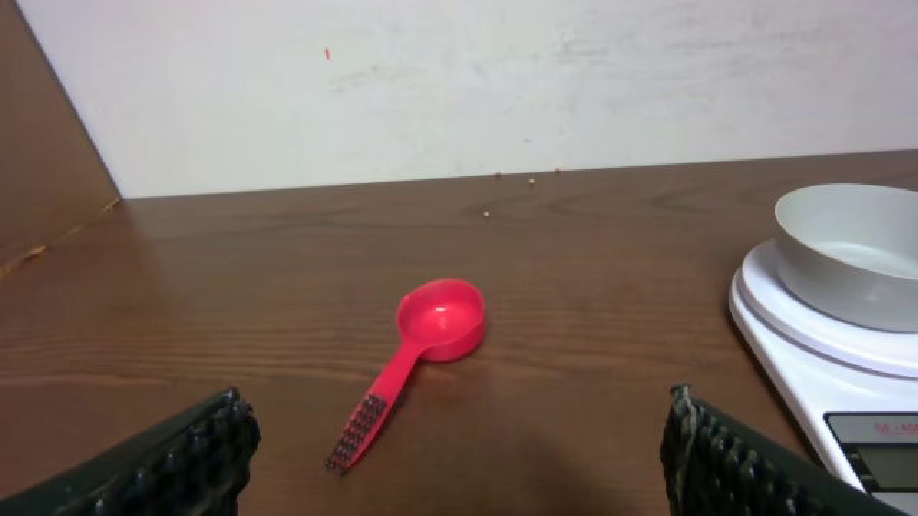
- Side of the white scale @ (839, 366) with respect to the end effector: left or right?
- Right.
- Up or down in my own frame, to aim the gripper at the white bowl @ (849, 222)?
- Down.
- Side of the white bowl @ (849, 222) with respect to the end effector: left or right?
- Right.
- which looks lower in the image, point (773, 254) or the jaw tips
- The jaw tips.
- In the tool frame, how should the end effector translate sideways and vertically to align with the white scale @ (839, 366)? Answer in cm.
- 22 cm to the right, then 10 cm down.
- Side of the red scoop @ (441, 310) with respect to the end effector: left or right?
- Left.
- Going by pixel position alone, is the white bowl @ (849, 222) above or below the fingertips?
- Above.
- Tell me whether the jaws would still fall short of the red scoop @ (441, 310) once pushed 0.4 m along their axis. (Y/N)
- N.
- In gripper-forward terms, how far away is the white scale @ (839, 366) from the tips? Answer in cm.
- 14 cm.
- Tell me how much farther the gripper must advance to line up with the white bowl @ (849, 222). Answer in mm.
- 237 mm.
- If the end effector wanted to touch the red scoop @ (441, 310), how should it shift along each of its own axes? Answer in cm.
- 2 cm to the left, then 12 cm down, then 24 cm forward.
